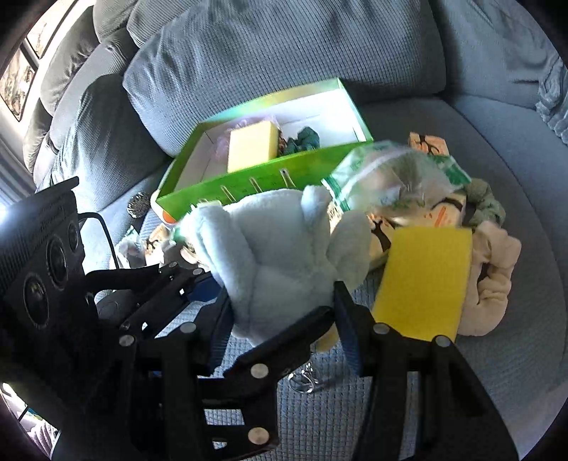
### Okay, the yellow sponge at x=251, y=144 versus the spot at x=160, y=178: which one's closer to the camera?
the yellow sponge at x=251, y=144

### Estimate depth: the sofa seat at x=443, y=117. A rough figure will do.
27 cm

### What distance separates the spot at x=363, y=206 from the camera? A rough figure will do.
15 cm

### How far does the spot at x=467, y=242 lie from the point of view of this shot? A rough figure will do.
10 cm

### The spot at x=345, y=136 — depth? A rough figure will do.
29 cm

### Which is closer to where the photo was taken from, the spot at x=120, y=145 or the spot at x=403, y=284?
the spot at x=403, y=284

### How far are the sofa seat at x=443, y=117 and the yellow sponge at x=251, y=144 from each other? A rough figure will do.
34 cm

### How far away does the spot at x=329, y=262 sit from the point where this was shot? A rough figure will do.
11 cm

